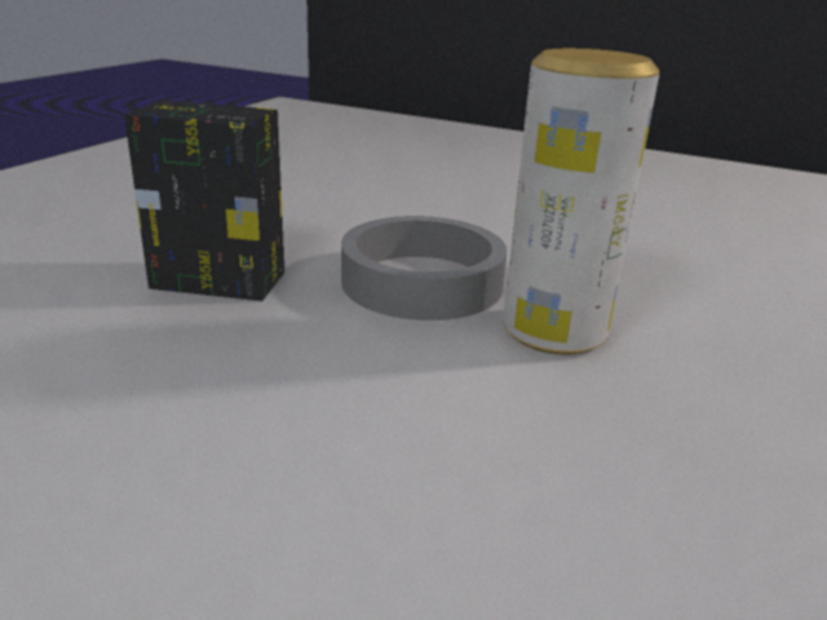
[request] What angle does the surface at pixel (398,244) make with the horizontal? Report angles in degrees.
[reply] ~90 deg
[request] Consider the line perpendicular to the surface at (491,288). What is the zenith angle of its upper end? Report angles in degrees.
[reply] ~89 deg
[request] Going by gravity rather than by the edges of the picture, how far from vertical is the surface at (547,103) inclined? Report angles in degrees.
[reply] ~0 deg
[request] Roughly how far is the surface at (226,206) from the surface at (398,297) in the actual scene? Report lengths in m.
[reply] ~0.098 m
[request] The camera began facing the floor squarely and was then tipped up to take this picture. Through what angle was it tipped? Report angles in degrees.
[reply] ~63 deg
